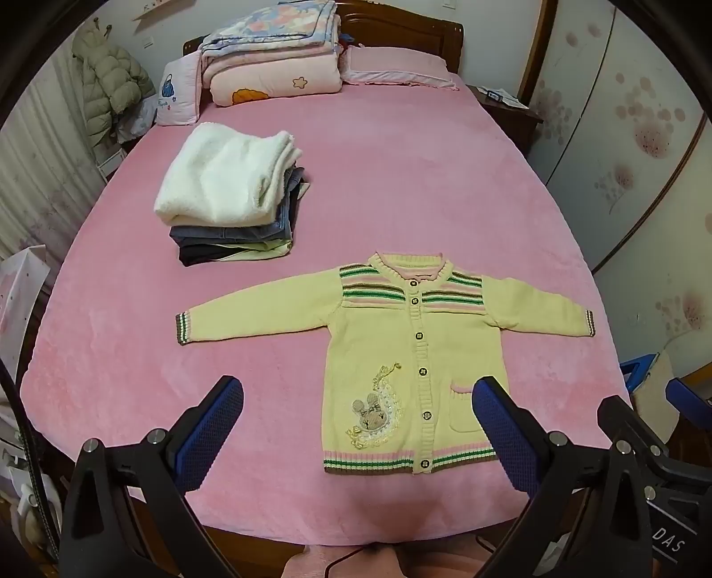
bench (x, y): bench not visible
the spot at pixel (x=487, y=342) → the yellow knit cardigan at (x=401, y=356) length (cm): 16
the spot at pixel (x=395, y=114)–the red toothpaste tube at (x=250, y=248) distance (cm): red toothpaste tube not visible
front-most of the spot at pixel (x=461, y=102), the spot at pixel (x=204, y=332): spot at pixel (x=204, y=332)
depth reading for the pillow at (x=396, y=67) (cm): 102
